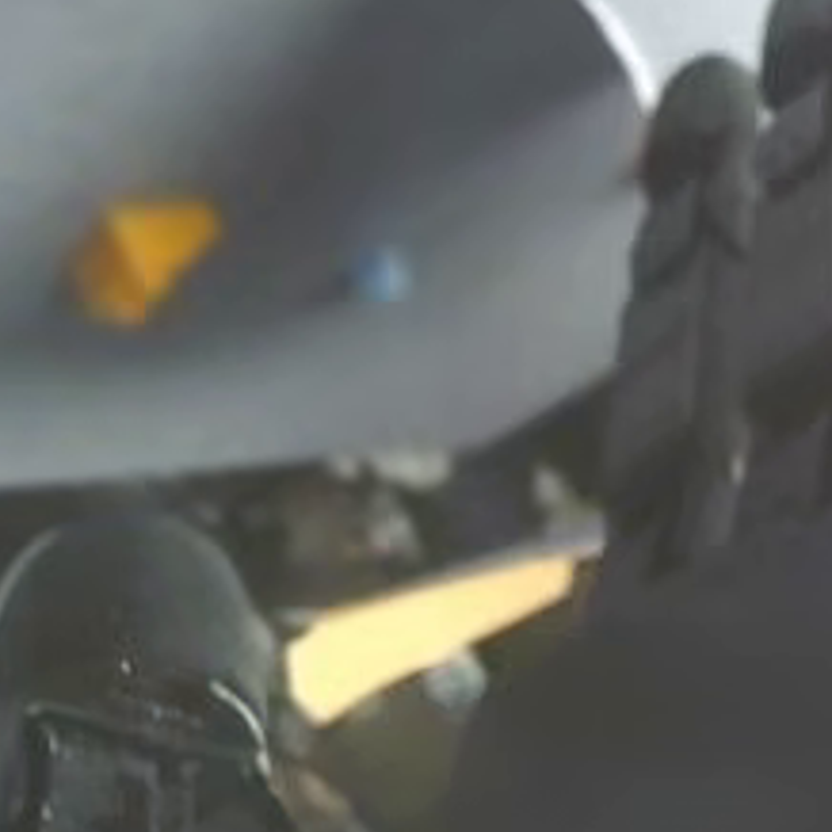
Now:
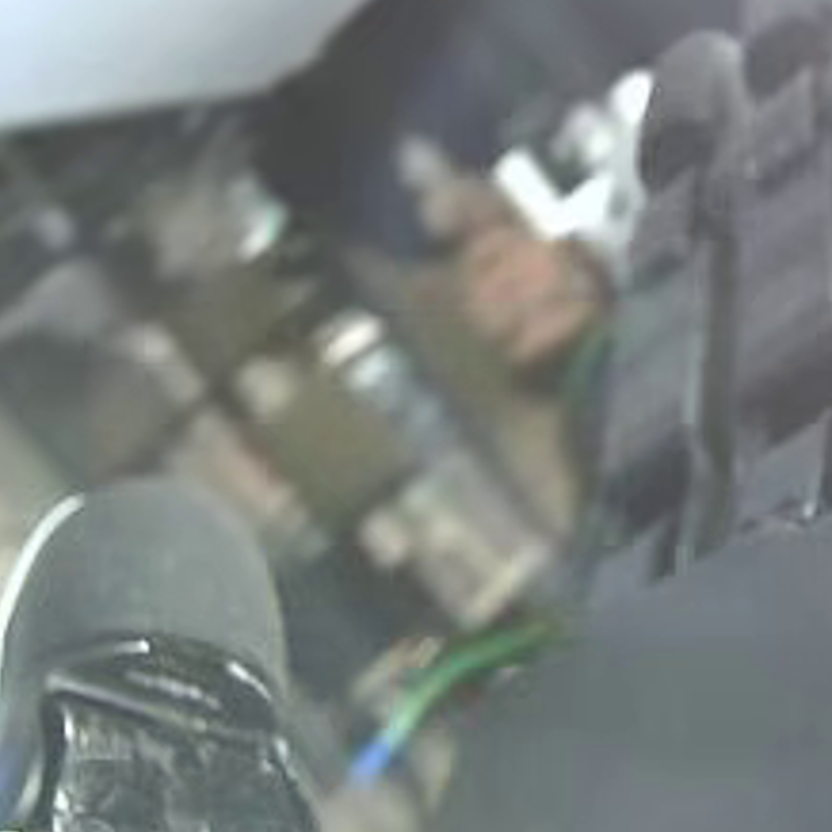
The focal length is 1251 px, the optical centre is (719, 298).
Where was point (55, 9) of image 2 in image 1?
[381, 386]
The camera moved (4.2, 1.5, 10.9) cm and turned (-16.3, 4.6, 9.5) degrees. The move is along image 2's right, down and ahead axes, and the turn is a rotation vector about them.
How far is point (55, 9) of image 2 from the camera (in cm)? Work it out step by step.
Match in image 1: (381, 386)
Lens distortion: small
With the camera's turn undone = (381, 386) rotated by (16.3, -4.6, -9.5) degrees = (255, 91)
Disparity in x = 255 - 55 = 200 px
Pixels from centre = 255 - 719 = -464 px
Depth = (focal length · move right - pixels from centre · move ahead) / disparity = (1251 · 4.2 - (-464) · 10.9) / 200 = (5254.2 - (-5057.6)) / 200 = 10311.8 / 200 = 51.6 cm
